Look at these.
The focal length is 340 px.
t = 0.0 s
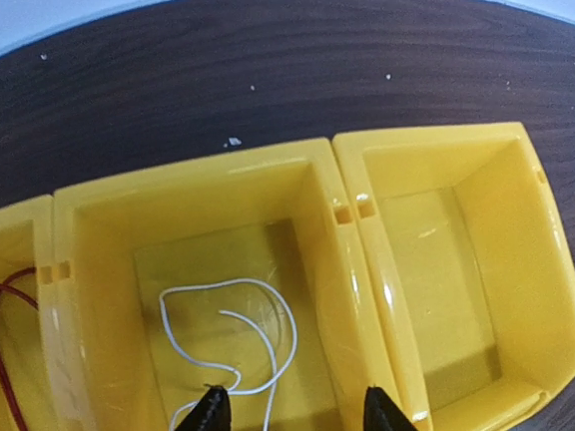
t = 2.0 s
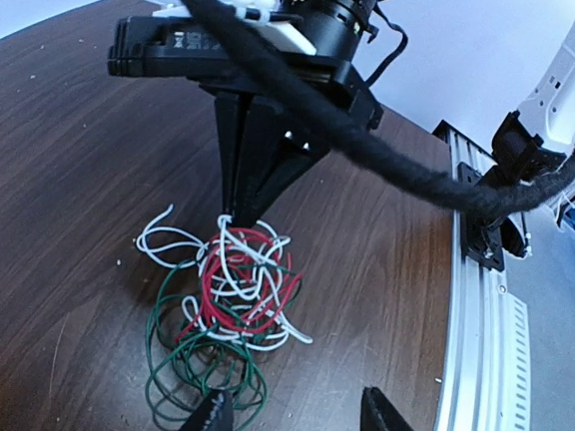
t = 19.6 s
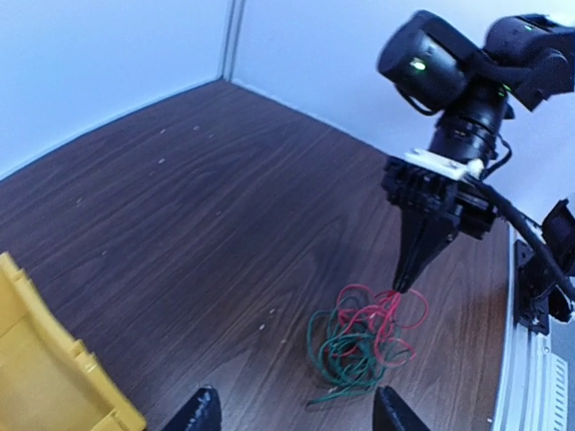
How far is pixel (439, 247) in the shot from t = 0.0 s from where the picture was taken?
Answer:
209 millimetres
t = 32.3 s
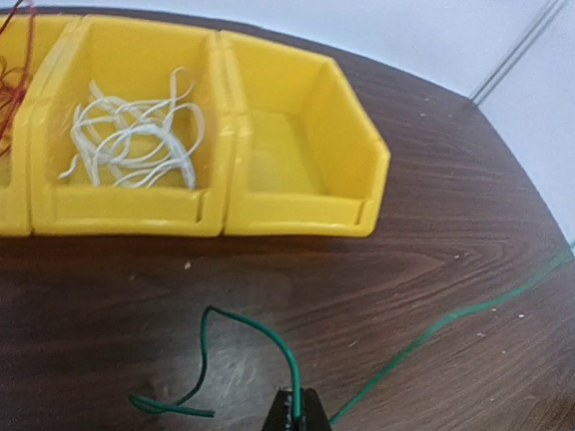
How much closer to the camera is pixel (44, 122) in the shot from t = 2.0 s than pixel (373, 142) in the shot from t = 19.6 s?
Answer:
424 millimetres
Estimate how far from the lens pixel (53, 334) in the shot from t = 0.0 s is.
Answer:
101 millimetres
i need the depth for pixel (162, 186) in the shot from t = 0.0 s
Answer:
125 millimetres
